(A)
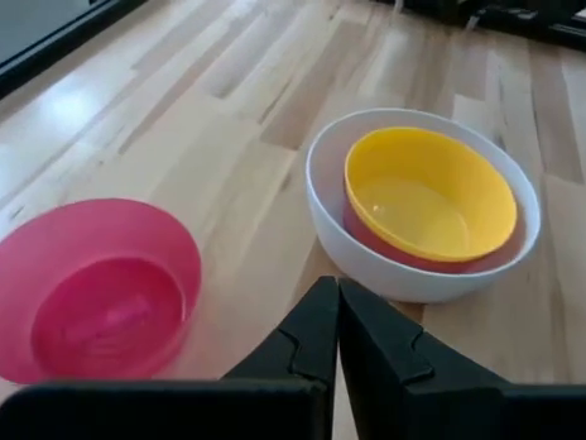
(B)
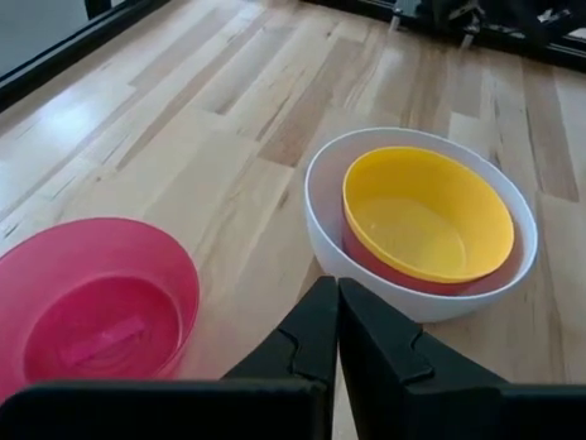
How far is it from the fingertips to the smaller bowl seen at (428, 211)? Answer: Around 257 mm.
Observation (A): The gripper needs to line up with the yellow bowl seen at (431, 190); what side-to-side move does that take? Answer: Right 99 mm.
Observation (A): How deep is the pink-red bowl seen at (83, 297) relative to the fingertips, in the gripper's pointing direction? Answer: Around 142 mm.
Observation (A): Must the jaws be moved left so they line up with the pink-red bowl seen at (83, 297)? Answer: Yes.
